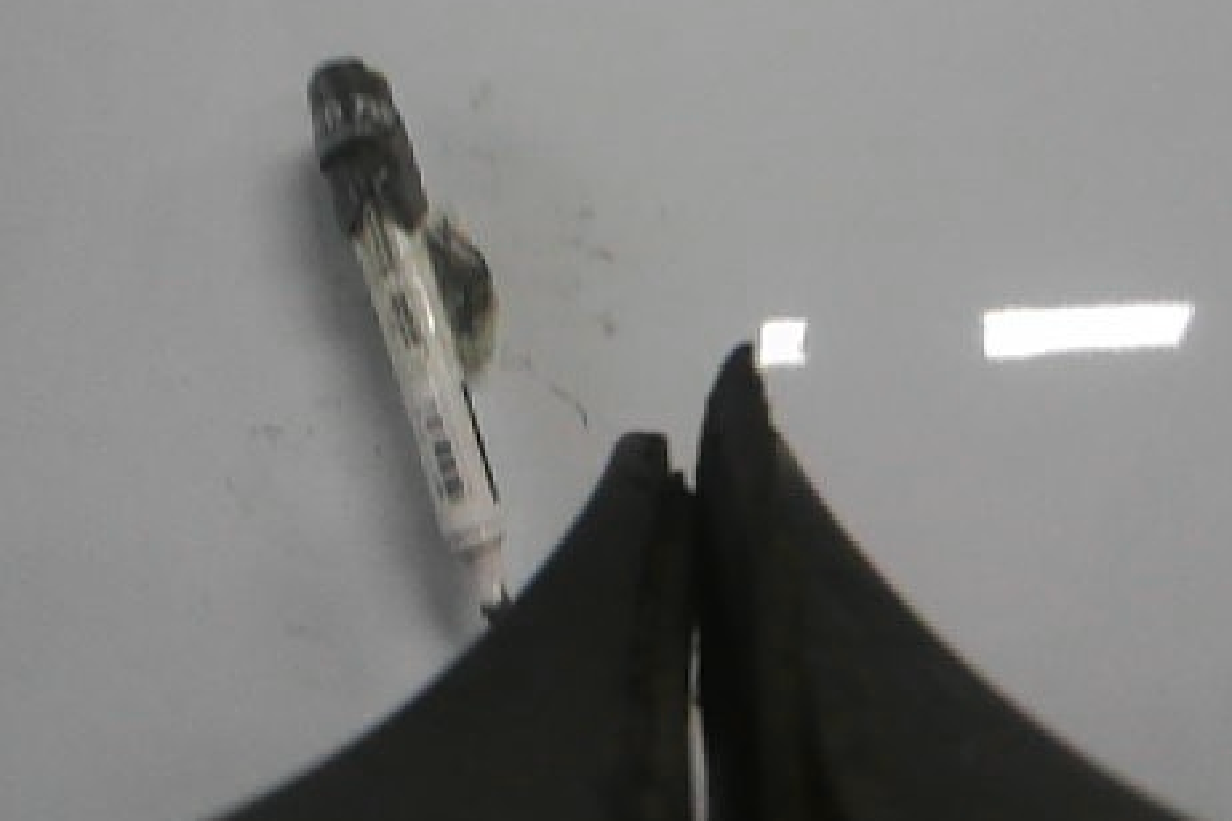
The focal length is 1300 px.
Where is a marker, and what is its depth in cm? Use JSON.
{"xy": [364, 145], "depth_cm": 31.1}
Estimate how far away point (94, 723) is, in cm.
31.7
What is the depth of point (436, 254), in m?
0.319
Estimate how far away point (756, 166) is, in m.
0.344
